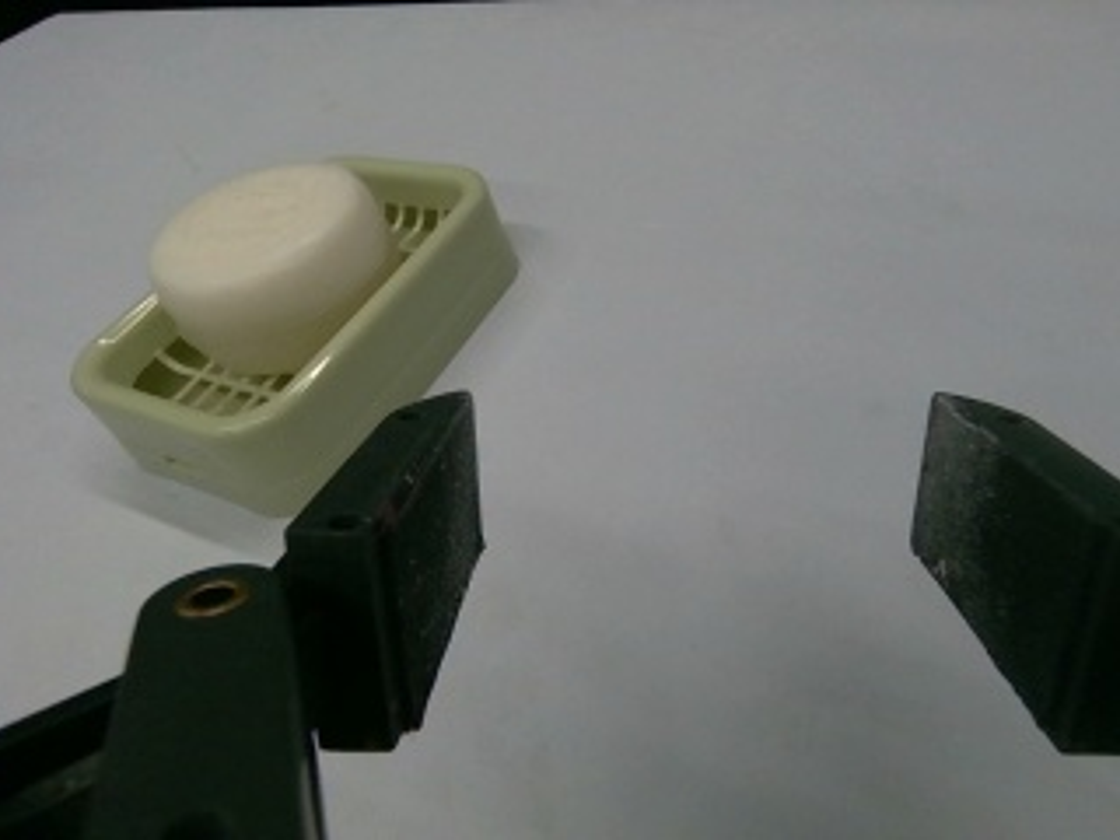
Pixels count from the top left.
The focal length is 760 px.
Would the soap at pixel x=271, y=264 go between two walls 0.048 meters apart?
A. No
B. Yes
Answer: A. No
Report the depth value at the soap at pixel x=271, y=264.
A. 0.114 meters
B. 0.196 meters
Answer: B. 0.196 meters
